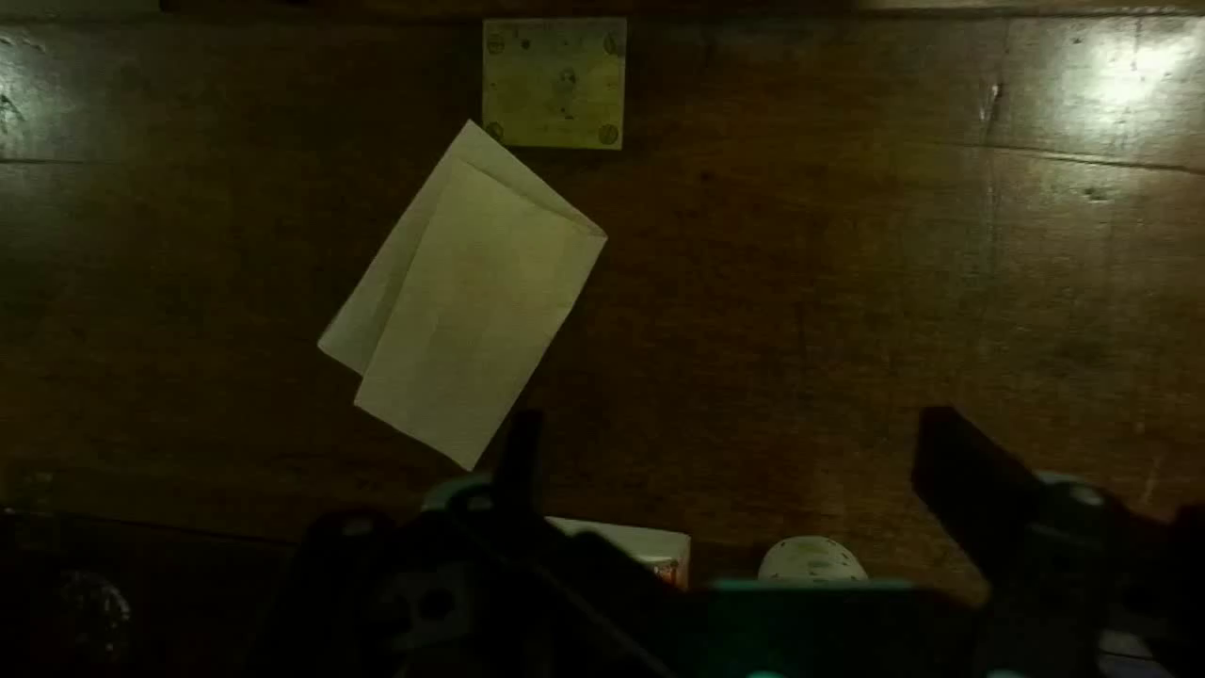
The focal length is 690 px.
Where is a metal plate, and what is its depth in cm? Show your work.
Position in the image: (554, 84)
Endpoints: (482, 82), (625, 83)
Size in the image = √((625 - 482)² + (83 - 82)²) = 143 px
True size ≈ 7.9 cm
Depth = focal length × true size / size in the image = 690 × 7.9 / 143 = 38.1 cm
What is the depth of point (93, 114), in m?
0.427
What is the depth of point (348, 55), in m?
0.388
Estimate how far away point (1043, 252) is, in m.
0.343
